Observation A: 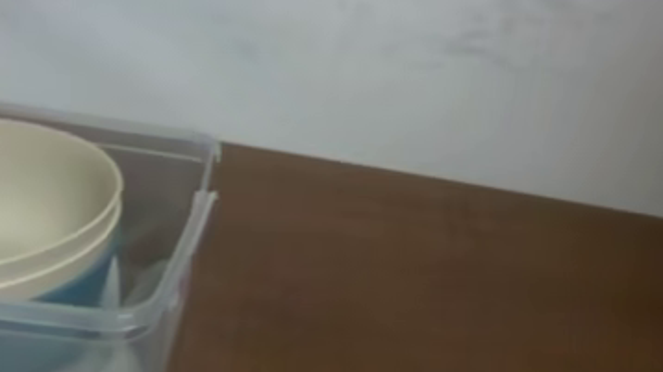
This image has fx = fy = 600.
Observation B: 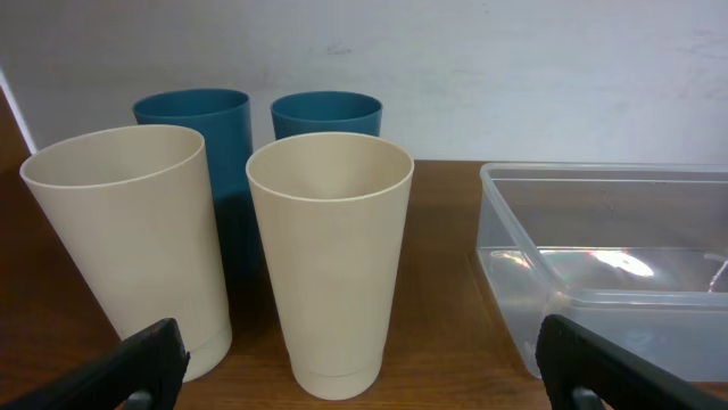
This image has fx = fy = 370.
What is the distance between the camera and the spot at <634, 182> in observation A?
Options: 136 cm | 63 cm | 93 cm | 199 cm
63 cm
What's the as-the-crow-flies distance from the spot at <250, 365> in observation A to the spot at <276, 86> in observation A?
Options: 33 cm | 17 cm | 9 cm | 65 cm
33 cm
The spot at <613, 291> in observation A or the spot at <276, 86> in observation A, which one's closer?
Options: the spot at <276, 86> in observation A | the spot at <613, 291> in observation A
the spot at <613, 291> in observation A
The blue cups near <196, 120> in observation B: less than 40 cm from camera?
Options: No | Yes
Yes
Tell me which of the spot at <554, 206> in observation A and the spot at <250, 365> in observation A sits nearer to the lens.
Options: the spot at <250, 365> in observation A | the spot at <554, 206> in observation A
the spot at <250, 365> in observation A
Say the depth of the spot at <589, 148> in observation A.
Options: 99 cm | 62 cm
62 cm
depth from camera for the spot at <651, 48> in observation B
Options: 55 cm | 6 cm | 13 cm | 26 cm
55 cm
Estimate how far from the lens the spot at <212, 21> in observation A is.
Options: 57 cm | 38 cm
57 cm
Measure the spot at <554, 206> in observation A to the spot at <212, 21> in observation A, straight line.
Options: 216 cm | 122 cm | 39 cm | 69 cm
39 cm
